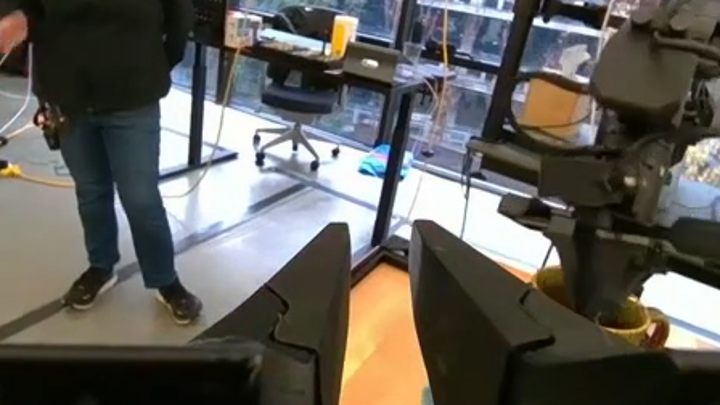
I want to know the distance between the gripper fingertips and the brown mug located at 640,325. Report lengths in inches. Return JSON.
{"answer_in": 17.4}
